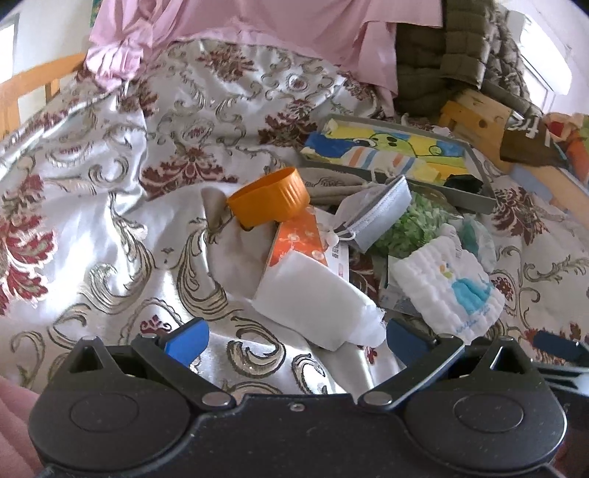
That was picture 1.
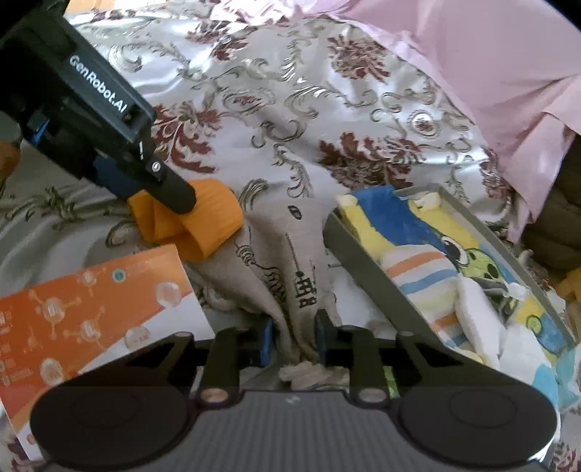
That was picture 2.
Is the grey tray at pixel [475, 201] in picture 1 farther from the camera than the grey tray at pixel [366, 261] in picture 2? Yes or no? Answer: yes
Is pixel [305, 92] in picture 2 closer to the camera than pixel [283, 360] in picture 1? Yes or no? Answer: no
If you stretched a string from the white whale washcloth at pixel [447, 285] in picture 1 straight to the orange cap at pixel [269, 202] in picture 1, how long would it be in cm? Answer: around 20.6 centimetres
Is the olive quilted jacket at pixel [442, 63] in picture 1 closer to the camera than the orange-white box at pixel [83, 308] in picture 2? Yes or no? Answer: no
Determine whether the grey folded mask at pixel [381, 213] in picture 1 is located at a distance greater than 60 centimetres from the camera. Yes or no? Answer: no
